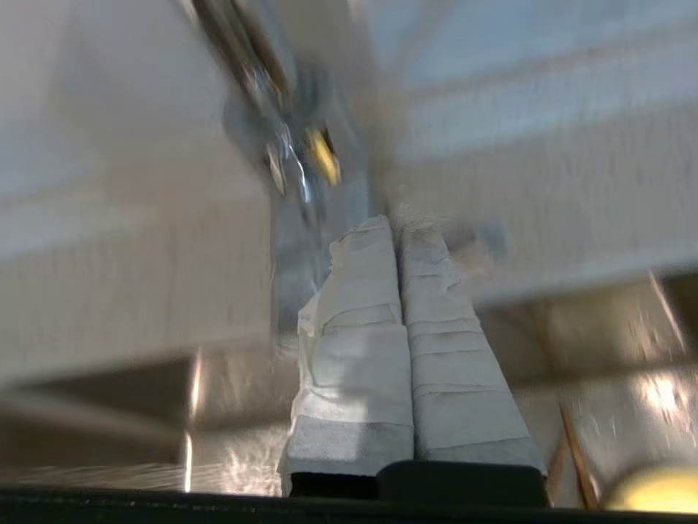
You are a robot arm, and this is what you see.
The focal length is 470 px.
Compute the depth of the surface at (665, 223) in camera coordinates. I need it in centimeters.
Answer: Maybe 22.9 centimeters.
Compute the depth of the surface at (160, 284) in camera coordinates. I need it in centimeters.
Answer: Maybe 28.8 centimeters.
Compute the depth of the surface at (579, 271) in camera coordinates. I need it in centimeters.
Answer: Maybe 23.2 centimeters.
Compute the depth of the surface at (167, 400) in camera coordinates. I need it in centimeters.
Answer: Maybe 34.8 centimeters.
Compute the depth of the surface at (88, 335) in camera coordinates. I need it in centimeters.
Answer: Maybe 28.8 centimeters.
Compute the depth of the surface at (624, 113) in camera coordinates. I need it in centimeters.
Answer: Maybe 25.6 centimeters.
